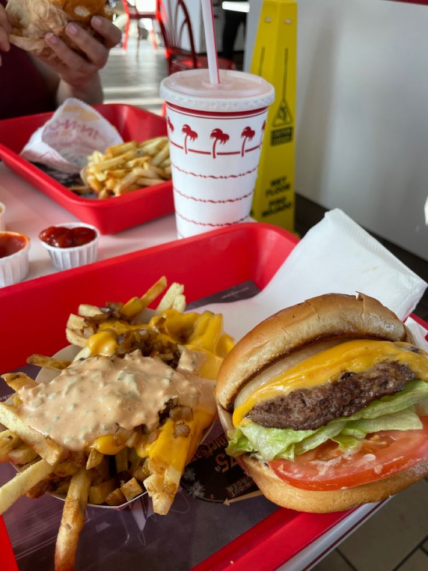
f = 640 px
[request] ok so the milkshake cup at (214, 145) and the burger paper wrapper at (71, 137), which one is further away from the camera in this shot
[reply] The burger paper wrapper, it's more distant.
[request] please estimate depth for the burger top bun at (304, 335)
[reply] Maybe 37.5 centimeters.
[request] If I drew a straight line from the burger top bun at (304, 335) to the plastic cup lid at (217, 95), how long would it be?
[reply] roughly 21.0 centimeters
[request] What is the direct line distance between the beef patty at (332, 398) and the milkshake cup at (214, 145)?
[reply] Roughly 22.7 centimeters in a straight line.
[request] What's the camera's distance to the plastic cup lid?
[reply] It's roughly 48.4 centimeters from the lens.
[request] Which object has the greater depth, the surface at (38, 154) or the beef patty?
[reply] That would be the surface at (38, 154).
